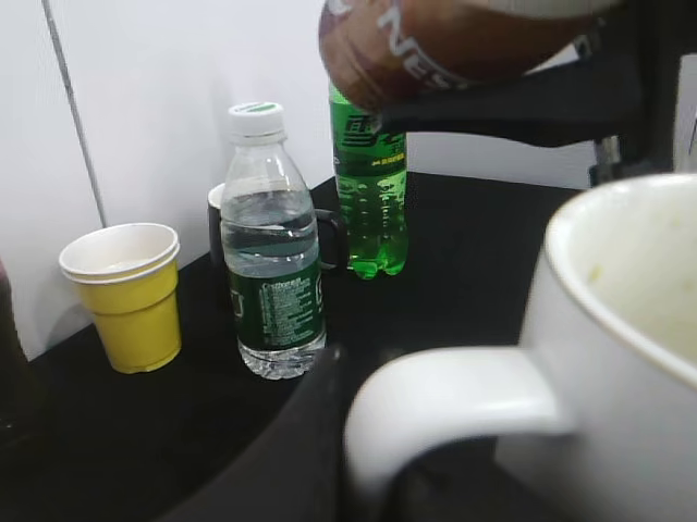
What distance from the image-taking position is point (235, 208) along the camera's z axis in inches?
12.49

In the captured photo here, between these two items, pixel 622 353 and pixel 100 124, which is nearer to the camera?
pixel 622 353

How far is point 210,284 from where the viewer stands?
0.476m

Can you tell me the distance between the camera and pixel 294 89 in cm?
63.3

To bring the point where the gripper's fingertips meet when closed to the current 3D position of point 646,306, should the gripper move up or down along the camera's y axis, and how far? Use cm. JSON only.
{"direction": "up", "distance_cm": 1.9}

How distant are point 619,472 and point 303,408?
0.047 metres

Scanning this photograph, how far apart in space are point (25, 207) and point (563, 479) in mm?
391

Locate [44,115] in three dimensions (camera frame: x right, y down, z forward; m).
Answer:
(-0.209, -0.087, 0.371)

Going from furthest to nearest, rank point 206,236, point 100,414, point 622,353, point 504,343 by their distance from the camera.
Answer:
point 206,236 → point 504,343 → point 100,414 → point 622,353

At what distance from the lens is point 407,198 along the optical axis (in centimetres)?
64.7

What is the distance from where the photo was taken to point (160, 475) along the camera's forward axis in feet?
0.944

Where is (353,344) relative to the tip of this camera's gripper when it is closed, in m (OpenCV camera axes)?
(0.001, 0.042, 0.266)

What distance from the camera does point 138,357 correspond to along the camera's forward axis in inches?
14.32

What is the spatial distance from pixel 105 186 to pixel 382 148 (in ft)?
0.724

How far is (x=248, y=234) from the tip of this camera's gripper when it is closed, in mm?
209

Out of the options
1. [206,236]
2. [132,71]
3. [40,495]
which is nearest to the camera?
[40,495]

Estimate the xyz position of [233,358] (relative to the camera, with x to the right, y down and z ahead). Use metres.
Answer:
(-0.081, 0.082, 0.378)

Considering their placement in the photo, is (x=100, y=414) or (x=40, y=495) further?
(x=100, y=414)

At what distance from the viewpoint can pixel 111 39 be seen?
40.8cm

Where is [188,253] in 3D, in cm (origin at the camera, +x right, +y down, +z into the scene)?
(-15.3, 1.1, 51.5)

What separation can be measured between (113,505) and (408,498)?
0.865ft

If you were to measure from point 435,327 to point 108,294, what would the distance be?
0.740 feet

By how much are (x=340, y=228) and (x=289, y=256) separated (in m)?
0.104

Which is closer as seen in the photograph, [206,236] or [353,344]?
[353,344]

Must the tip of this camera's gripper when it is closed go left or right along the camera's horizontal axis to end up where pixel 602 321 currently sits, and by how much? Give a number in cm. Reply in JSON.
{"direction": "right", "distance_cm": 2.7}

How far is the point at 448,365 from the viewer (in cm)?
7.3

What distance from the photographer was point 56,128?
1.248 ft
